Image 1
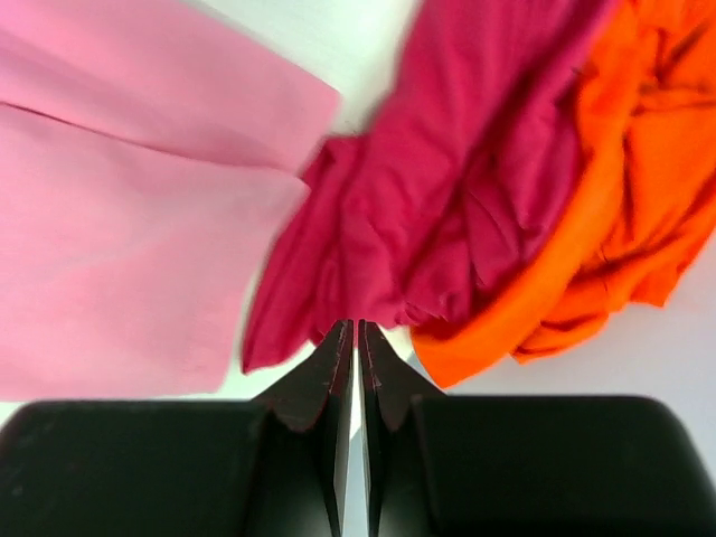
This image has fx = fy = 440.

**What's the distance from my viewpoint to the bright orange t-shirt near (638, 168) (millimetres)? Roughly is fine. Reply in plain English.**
I'd estimate 239 mm.

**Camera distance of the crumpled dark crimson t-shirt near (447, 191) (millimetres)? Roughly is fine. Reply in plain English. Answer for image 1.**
248 mm from the camera.

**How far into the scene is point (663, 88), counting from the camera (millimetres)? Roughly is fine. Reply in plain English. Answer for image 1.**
Close to 247 mm.

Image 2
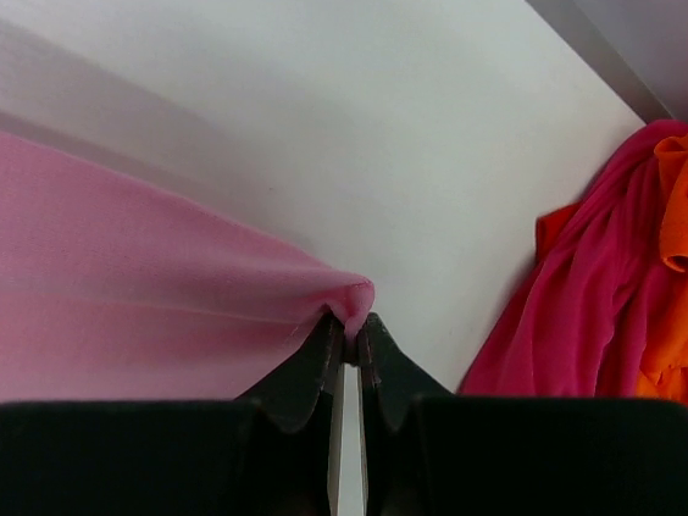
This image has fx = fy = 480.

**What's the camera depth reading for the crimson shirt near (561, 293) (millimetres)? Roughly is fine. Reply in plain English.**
It's about 209 mm away.

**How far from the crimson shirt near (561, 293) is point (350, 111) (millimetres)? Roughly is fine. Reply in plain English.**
Best guess: 122 mm.

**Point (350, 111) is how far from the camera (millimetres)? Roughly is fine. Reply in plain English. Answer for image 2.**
About 164 mm.

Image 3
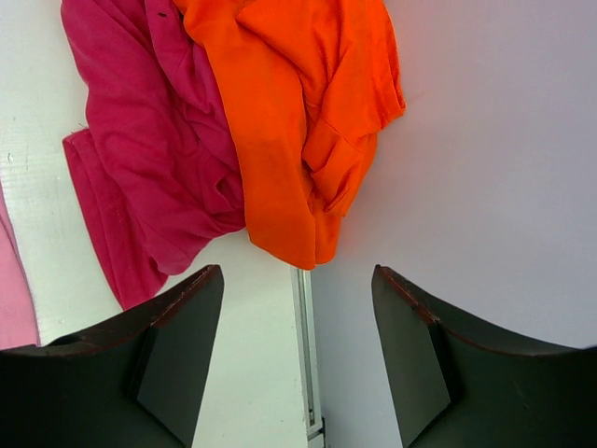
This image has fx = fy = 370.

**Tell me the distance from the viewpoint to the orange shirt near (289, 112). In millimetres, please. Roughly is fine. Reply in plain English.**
299 mm, roughly.

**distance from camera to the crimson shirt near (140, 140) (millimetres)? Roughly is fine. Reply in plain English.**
Estimated at 287 mm.

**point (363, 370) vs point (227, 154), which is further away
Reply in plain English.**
point (363, 370)

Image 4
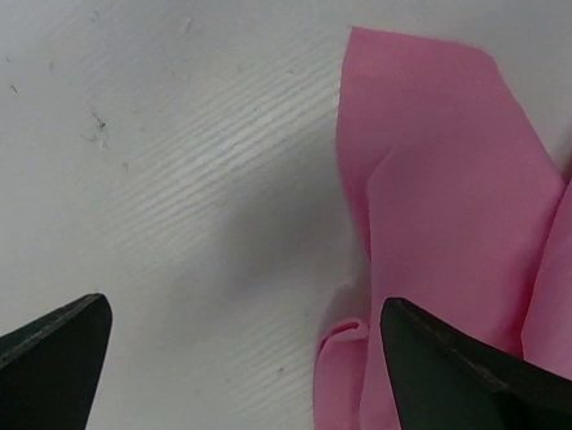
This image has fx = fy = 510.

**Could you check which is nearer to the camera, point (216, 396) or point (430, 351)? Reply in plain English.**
Closer: point (430, 351)

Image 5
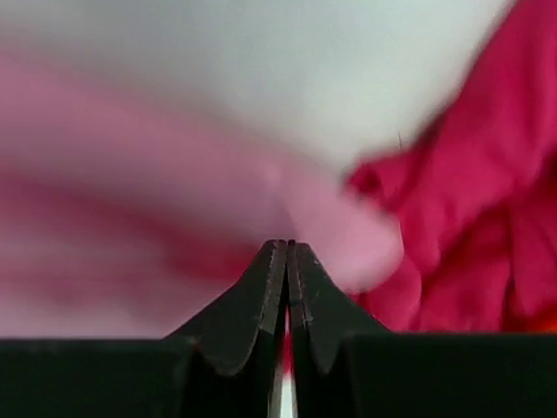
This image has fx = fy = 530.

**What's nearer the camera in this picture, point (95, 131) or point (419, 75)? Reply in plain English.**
Point (95, 131) is closer to the camera.

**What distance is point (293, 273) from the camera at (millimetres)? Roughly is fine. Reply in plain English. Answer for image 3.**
About 415 mm.

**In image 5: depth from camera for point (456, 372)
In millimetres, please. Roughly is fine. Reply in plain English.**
I'd say 32 mm.

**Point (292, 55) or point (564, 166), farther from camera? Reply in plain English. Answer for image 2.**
Point (564, 166) is the farther one.

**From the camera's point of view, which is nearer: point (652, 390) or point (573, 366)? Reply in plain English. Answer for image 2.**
Point (573, 366) is closer to the camera.

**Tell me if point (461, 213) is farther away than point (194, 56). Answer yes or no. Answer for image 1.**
yes

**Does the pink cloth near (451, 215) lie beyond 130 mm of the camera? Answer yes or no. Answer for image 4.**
yes

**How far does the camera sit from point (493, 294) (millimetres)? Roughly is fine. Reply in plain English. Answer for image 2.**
About 227 mm.

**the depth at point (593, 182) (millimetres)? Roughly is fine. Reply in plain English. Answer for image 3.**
Estimated at 234 mm.

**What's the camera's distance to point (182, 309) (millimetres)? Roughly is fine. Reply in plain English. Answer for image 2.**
143 mm.

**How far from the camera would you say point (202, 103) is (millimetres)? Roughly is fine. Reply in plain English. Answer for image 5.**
The depth is 131 mm.

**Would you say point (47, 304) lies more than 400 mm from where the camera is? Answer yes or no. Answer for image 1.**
no

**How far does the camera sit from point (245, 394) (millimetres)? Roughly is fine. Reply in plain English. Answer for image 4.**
245 mm.

